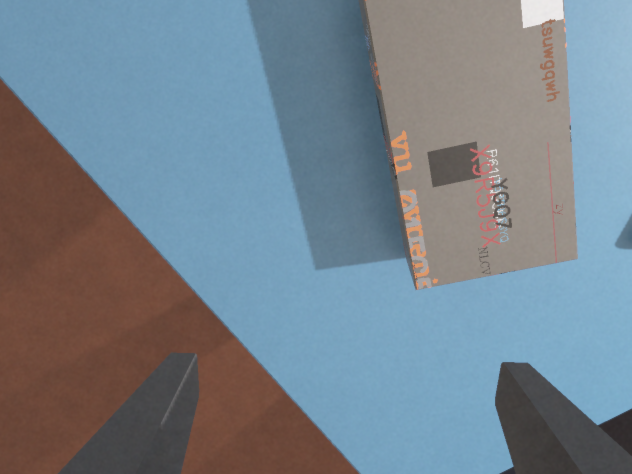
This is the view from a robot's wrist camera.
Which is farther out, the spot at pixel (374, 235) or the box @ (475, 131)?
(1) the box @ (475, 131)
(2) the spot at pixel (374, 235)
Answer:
2
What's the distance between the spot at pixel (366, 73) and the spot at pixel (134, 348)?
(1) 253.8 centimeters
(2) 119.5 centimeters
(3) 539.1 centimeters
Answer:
2
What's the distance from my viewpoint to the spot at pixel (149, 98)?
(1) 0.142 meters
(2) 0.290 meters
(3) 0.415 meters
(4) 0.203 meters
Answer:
2
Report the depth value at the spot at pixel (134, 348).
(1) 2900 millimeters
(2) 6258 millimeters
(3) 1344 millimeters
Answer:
3
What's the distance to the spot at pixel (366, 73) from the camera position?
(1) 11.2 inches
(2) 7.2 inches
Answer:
1
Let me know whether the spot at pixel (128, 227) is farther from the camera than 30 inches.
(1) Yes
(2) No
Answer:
1
